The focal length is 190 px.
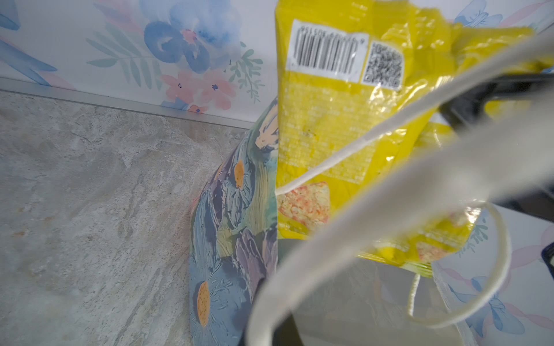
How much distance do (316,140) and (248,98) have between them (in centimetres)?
40.4

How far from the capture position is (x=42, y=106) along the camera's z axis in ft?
0.960

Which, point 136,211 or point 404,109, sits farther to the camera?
point 136,211

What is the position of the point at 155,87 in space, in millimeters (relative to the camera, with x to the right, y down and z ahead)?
(-224, -162, 373)

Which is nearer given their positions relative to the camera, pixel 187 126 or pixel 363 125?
pixel 363 125

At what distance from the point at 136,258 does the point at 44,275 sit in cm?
8.9

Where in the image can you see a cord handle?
[359,143]

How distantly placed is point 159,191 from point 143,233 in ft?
0.218

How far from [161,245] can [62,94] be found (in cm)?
28.7

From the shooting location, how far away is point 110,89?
1.163 ft

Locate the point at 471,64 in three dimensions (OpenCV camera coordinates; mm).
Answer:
(84, -45, 81)

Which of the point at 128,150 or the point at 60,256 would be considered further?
the point at 128,150

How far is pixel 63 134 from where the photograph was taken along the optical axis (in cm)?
29.0

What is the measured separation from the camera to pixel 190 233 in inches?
12.09

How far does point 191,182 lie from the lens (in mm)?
355

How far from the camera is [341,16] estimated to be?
7.5 centimetres

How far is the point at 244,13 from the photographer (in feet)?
1.019

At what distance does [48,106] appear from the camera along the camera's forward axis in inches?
11.65
